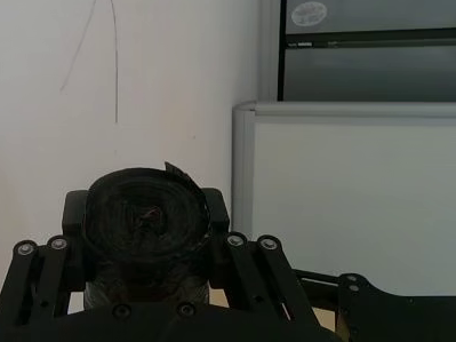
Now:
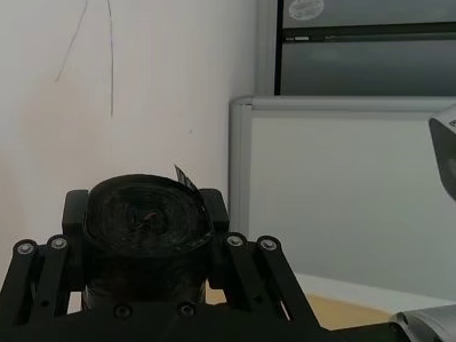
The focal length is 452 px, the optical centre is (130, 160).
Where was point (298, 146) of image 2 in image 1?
[301, 152]
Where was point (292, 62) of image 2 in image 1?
[294, 68]
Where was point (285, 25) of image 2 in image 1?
[287, 31]
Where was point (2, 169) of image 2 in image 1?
[10, 173]
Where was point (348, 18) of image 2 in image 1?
[350, 24]
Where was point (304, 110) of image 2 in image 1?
[307, 115]
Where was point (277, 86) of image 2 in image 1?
[280, 92]
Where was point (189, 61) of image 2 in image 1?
[192, 67]
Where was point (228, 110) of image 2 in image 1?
[231, 115]
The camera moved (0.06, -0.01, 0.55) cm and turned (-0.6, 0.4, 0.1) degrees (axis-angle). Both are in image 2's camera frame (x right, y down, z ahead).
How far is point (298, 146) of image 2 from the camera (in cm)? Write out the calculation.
Match in image 1: (301, 152)
Lens distortion: small
Without the rotation = (301, 152) rotated by (0.6, -0.4, -0.1) degrees = (297, 147)
Parallax in x = 297 - 298 = -1 px, too small to triangulate
Depth ≈ 71.1 cm
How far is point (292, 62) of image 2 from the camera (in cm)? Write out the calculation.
Match in image 1: (294, 68)
Lens distortion: small
Without the rotation = (294, 68) rotated by (0.6, -0.4, -0.1) degrees = (291, 63)
Parallax in x = 291 - 292 = -1 px, too small to triangulate
Depth ≈ 104.9 cm
